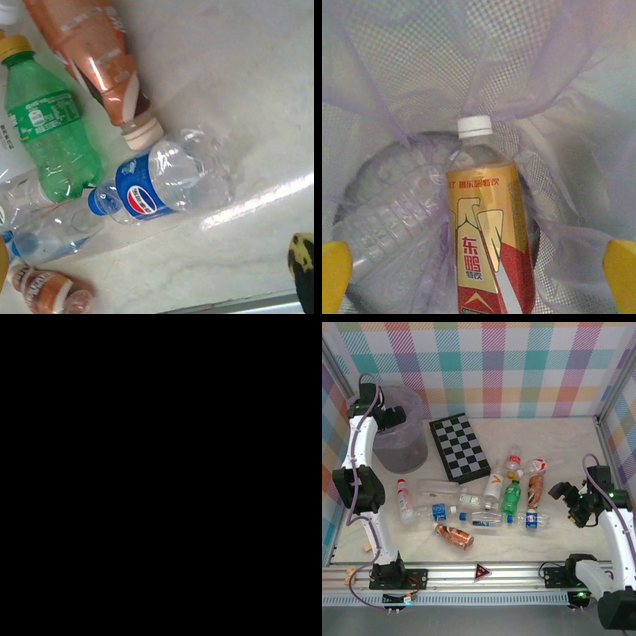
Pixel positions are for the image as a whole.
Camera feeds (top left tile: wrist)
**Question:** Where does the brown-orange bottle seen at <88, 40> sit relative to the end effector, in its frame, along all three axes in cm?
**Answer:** left 4.0, up 4.9 and forward 14.3

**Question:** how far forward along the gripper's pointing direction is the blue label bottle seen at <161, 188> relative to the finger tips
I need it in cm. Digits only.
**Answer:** 9.5

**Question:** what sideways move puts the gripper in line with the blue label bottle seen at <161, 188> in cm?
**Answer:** right 1.1

